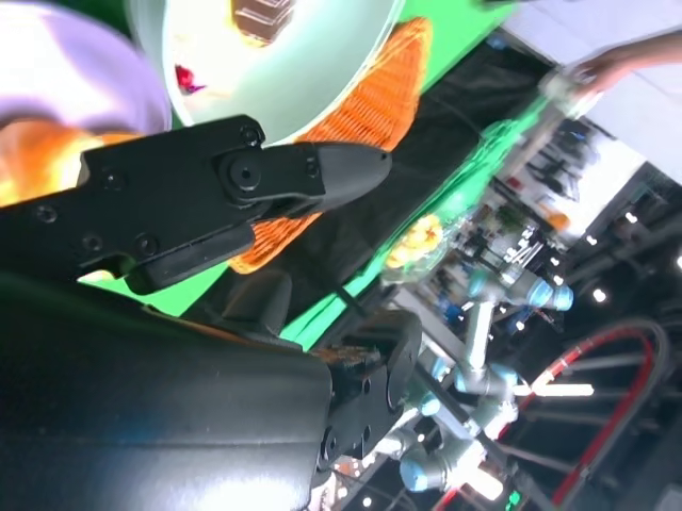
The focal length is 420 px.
- What depth does the camera see the bowl near 310,64 at (meters)?
- 0.34 meters
- Tell me the distance from the viewpoint to pixel 204,73. Report lengths in meters.
- 0.31 meters
- Work out how far pixel 308,89 is from the bowl near 310,64. Report lengths in meters.
- 0.02 meters
- Give me the depth of pixel 337,308. Report lengths in meters.
- 1.04 meters
- Does pixel 545,409 appear closer to the camera than pixel 520,359 in this picture? Reply YES or NO.
- YES
- Determine whether pixel 482,485 is positioned farther from the camera than pixel 308,89. Reply YES or NO.
- YES
